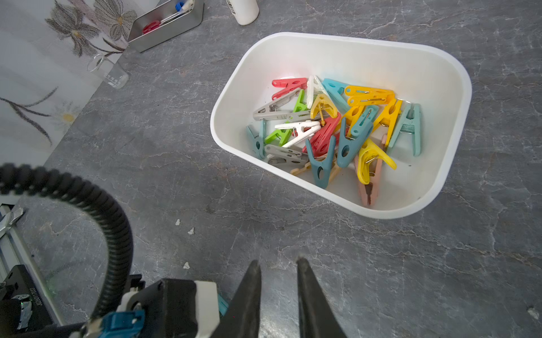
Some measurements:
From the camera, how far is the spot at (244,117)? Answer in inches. 11.1
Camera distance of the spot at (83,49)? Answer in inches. 19.9
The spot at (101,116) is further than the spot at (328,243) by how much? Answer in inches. 9.8
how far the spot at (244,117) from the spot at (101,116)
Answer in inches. 16.4
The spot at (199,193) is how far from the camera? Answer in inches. 11.5
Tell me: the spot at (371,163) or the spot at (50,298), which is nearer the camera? spot at (371,163)
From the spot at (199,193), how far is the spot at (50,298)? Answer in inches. 12.4
